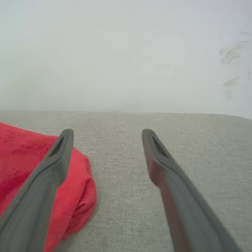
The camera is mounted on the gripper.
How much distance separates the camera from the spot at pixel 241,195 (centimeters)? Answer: Approx. 22.1 centimeters.
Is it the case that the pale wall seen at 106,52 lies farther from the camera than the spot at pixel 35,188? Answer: Yes.
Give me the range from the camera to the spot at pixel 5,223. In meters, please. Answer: Approx. 0.052 meters.
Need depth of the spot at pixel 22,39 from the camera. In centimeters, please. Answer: Approx. 47.8 centimeters.
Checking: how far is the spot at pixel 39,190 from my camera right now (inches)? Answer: Approx. 2.6 inches.
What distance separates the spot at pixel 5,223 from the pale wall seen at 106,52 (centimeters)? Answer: Approx. 52.8 centimeters.
